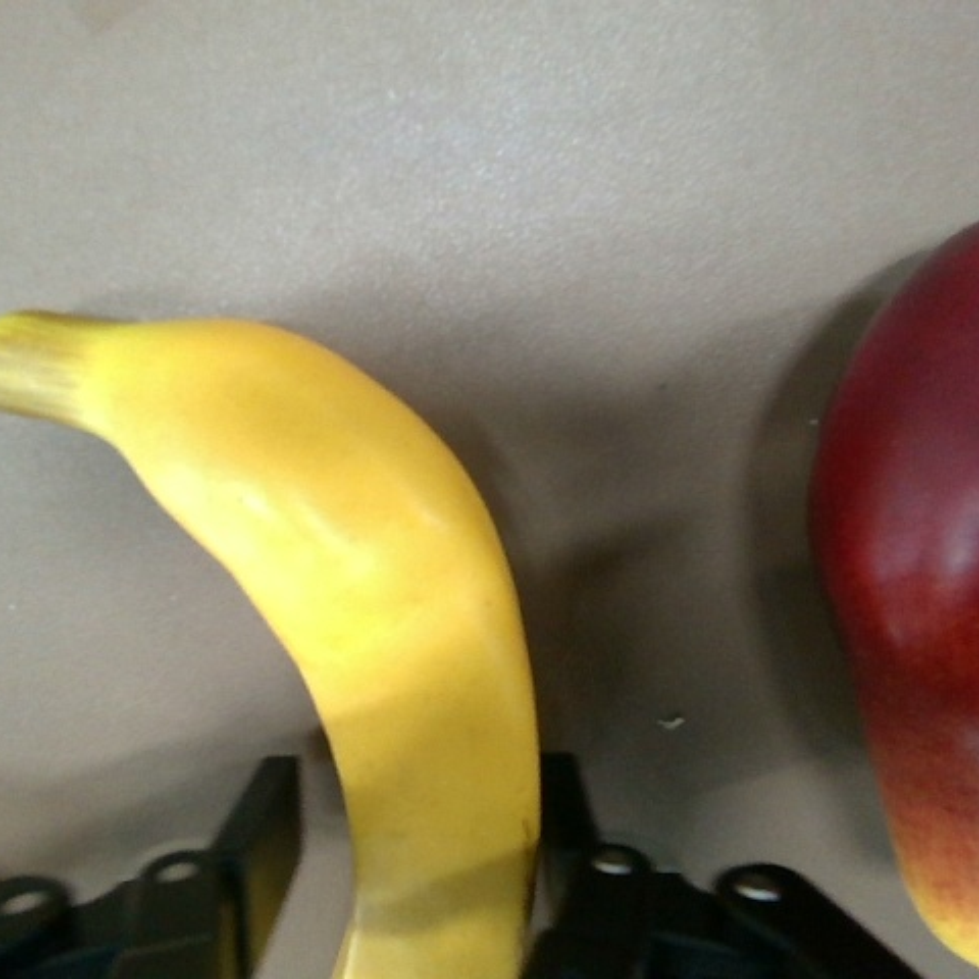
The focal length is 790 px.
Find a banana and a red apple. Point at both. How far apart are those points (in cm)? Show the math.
Banana: pixel (302, 474), depth ≈ 11.5 cm
Red apple: pixel (963, 480), depth ≈ 9.7 cm
Offset across the image ≈ 8.5 cm
Depth offset = 11.5 - 9.7 = 1.8 cm
Straight-line distance = √(offset across the image² + depth offset²) = √(8.5² + 1.8²) = 8.7 cm
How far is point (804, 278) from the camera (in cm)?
13.3
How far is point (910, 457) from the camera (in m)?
0.10
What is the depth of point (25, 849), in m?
0.16
